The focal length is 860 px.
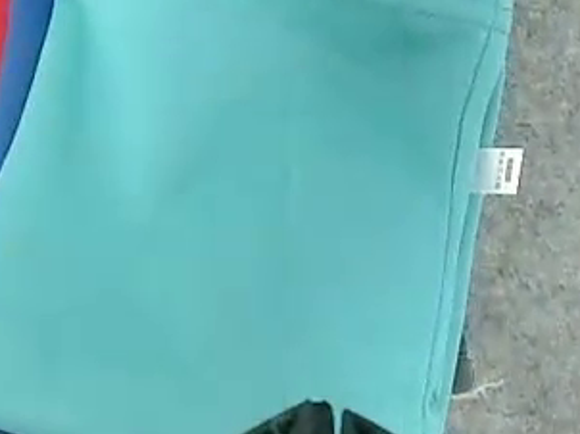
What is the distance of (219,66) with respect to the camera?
25.2 centimetres

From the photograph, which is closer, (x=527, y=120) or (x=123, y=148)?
(x=123, y=148)

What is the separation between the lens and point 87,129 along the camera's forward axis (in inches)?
10.09

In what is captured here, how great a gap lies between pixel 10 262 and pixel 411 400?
0.116 meters

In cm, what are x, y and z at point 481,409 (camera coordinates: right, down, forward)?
(7.4, 7.6, 32.9)

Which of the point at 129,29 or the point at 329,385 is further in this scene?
the point at 129,29

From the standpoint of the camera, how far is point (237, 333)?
237 mm

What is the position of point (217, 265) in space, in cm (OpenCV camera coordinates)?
(-2.0, 1.4, 24.3)

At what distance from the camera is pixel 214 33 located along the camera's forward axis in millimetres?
251

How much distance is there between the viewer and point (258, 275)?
0.790 ft

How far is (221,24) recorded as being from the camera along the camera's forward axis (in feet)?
0.823

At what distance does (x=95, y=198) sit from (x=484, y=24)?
11.9 centimetres

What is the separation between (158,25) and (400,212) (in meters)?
0.086

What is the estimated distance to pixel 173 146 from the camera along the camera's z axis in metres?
0.252

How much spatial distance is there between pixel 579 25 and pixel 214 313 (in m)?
0.212

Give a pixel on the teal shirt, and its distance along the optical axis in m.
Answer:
[223, 194], 0.247 m

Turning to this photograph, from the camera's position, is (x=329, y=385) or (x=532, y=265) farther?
(x=532, y=265)

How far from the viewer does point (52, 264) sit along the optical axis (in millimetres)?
247
